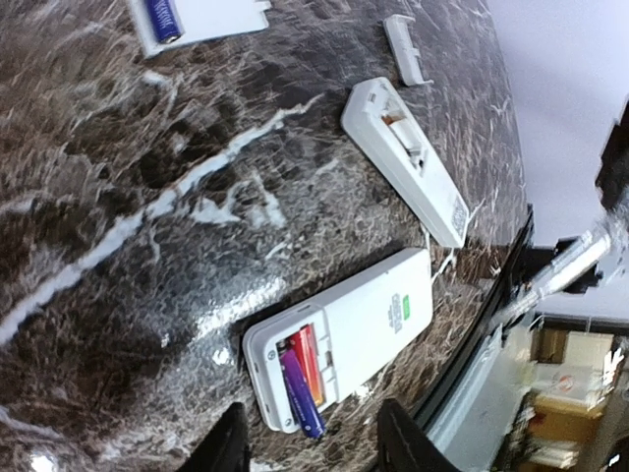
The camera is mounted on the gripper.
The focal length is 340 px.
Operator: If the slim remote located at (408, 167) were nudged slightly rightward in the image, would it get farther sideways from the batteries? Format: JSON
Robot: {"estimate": "yes"}
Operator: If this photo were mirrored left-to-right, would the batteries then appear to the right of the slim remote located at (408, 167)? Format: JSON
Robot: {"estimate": "yes"}
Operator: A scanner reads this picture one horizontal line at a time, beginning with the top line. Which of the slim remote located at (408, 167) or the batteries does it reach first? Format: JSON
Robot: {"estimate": "the slim remote"}
